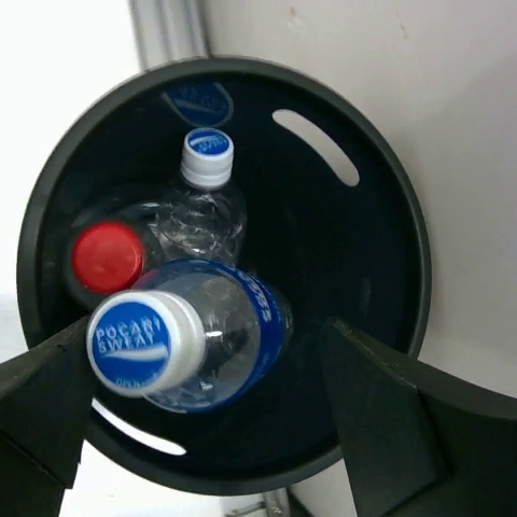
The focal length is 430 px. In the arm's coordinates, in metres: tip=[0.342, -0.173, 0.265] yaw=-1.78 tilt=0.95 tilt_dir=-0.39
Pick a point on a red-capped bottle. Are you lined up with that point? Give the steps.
Red-capped bottle: pixel (106, 259)
Spot straight below the gripper: (143, 306)
Error right in the picture ≈ -0.035 m
Error up in the picture ≈ 0.027 m
Picture right, in the arm's axes = (cos(yaw), sin(yaw)) = (cos(-1.78), sin(-1.78)) = (-0.208, -0.978)
Picture up, in the arm's axes = (-sin(yaw), cos(yaw)) = (0.978, -0.208)
Move = error right × picture right + error up × picture up = -0.035 × (-0.208, -0.978) + 0.027 × (0.978, -0.208) = (0.034, 0.029) m
Goal = tip + move = (0.342, -0.173) + (0.034, 0.029) = (0.376, -0.144) m
Length of the move = √(0.034² + 0.029²) = 0.045 m
Lined up (within 0.02 m)? 0.045 ≥ 0.02, so no
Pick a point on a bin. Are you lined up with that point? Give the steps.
Bin: pixel (383, 195)
Spot straight below the gripper: (143, 306)
Error right in the picture ≈ 0.105 m
Error up in the picture ≈ 0.063 m
Picture right, in the arm's axes = (cos(yaw), sin(yaw)) = (cos(-1.78), sin(-1.78)) = (-0.208, -0.978)
Picture up, in the arm's axes = (-sin(yaw), cos(yaw)) = (0.978, -0.208)
Move = error right × picture right + error up × picture up = 0.105 × (-0.208, -0.978) + 0.063 × (0.978, -0.208) = (0.040, -0.116) m
Goal = tip + move = (0.342, -0.173) + (0.040, -0.116) = (0.382, -0.289) m
Length of the move = √(0.040² + (-0.116)²) = 0.123 m
Lined up (within 0.02 m)? 0.123 ≥ 0.02, so no
